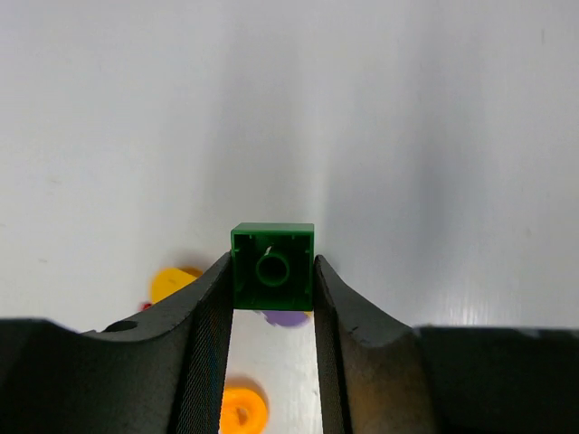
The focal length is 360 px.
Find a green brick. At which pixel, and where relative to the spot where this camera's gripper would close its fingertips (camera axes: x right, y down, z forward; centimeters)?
[271, 244], offset (0.0, -0.8, -1.3)

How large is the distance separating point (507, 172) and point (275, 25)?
0.23m

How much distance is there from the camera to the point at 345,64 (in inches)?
11.83

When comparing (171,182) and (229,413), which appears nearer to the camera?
(229,413)

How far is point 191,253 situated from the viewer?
31.3 centimetres

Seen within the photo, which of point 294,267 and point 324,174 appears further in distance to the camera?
point 324,174

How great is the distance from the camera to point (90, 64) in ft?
1.16

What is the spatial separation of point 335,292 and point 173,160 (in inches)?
10.40

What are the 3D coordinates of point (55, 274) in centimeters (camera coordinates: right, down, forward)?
(-22.5, 5.3, 33.9)

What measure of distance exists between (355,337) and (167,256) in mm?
280

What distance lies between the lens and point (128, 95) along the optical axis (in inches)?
13.40

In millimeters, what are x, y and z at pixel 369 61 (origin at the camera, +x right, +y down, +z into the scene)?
(69, -133, 297)

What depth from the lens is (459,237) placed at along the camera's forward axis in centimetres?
27.1

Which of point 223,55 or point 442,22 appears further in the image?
point 223,55

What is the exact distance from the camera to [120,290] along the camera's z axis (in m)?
0.32

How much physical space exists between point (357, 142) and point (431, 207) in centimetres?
7.9

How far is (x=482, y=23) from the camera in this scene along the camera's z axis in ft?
0.92

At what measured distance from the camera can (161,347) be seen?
62mm
